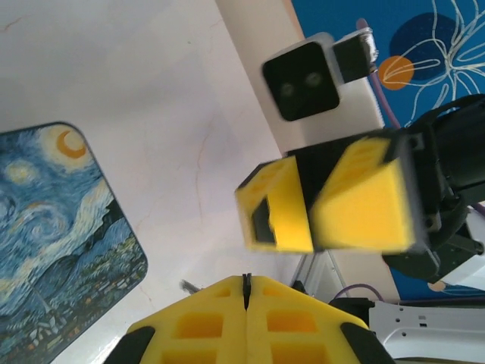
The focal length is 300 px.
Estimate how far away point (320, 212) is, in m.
0.114
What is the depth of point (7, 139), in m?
0.173
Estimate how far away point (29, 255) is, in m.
0.169
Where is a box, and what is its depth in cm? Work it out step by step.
Pixel: (53, 243)
Edges: (73, 127), (73, 340)
Apparent span = 340 - 127 = 213 px
Real span ~ 13.8 cm
Depth = focal length * real span / apparent span = 300 * 13.8 / 213 = 19.4 cm
